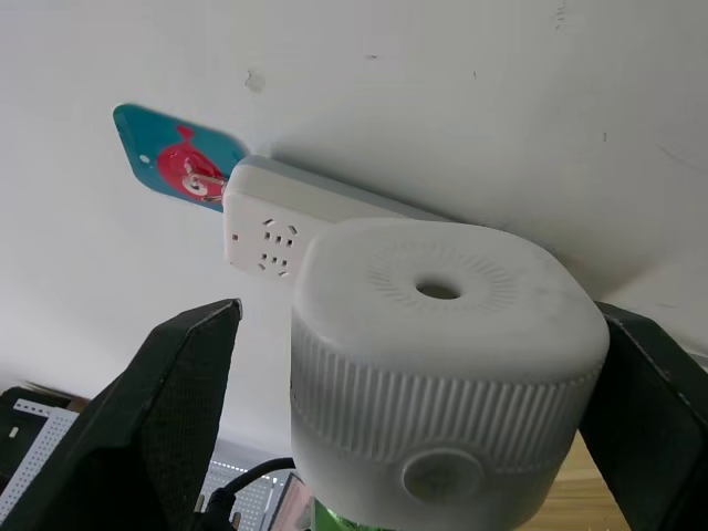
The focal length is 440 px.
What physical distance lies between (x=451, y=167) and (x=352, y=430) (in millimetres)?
177

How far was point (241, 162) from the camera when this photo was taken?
0.23 m

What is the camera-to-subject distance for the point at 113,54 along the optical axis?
0.22m

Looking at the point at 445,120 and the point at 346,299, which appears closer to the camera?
the point at 346,299

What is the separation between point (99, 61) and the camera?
0.23 meters

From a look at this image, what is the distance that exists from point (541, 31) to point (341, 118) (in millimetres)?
97

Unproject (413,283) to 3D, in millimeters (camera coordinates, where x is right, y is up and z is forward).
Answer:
(11, -3, 82)

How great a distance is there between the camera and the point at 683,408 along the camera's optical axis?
0.199 feet

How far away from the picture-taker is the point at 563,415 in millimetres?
70

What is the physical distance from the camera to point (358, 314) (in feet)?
0.23

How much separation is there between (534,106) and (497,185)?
4.8 cm

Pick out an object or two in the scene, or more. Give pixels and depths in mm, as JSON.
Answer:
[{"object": "mosquito repellent heater", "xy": [443, 366], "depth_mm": 65}]

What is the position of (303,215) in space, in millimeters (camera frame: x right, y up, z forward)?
(-27, 28, 239)

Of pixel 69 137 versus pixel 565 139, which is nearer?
pixel 565 139

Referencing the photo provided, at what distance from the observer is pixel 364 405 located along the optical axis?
68 millimetres

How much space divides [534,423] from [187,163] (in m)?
0.26

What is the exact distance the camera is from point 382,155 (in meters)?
0.23

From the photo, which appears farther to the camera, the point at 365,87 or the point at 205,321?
the point at 365,87
